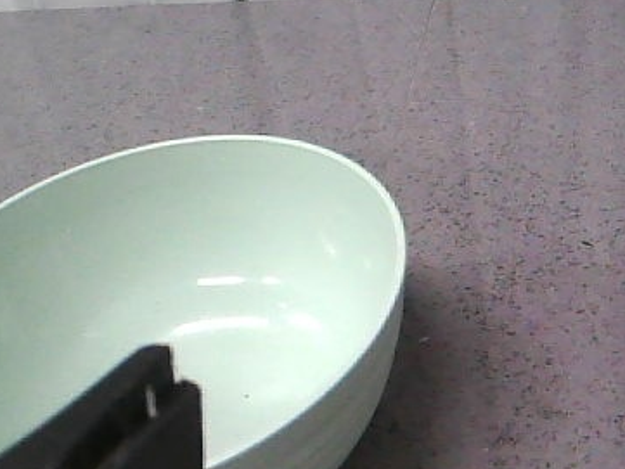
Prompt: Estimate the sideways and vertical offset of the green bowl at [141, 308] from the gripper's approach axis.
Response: left by 14.3 centimeters / down by 13.8 centimeters

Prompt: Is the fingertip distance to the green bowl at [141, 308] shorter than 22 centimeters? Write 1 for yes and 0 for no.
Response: 0

